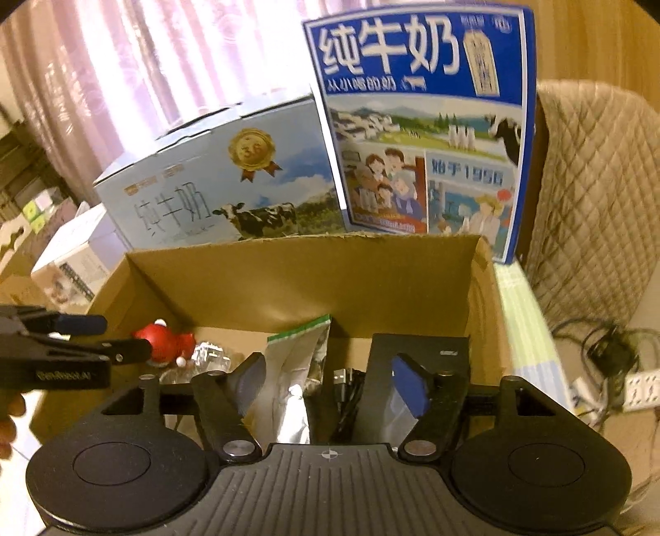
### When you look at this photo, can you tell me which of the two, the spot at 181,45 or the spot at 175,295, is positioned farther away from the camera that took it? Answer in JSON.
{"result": "spot at 181,45"}

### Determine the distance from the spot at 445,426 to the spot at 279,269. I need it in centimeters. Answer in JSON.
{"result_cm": 19.7}

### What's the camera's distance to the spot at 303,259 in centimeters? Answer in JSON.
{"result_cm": 22.9}

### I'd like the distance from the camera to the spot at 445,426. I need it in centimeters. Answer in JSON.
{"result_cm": 6.4}

